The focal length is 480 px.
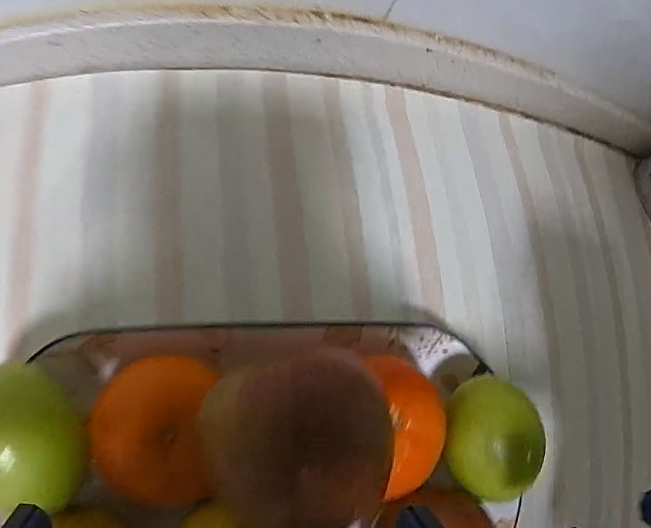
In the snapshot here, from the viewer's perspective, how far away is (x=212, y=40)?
10.17 inches

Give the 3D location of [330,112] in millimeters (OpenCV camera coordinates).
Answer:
(6, -97, 294)

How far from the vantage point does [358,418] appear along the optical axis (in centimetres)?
13.2

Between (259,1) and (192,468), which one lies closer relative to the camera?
(192,468)

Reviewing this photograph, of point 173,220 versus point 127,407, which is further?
point 173,220

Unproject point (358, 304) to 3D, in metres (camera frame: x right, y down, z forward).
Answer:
(0.018, 0.022, 0.258)

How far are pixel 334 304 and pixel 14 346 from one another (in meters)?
0.17

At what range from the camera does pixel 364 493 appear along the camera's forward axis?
129 mm

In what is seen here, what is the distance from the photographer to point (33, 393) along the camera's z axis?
5.57 inches

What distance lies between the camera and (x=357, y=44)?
28.0cm

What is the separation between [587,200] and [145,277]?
1.123 ft

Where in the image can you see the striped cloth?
(217, 199)

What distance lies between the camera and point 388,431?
0.462 feet

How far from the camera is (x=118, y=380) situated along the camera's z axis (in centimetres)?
16.6

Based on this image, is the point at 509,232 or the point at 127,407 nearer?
the point at 127,407

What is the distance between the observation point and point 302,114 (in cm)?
28.7

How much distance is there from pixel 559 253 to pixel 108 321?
0.991 ft

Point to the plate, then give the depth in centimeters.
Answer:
(450, 346), 23.7 centimeters

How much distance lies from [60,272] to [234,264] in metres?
0.09
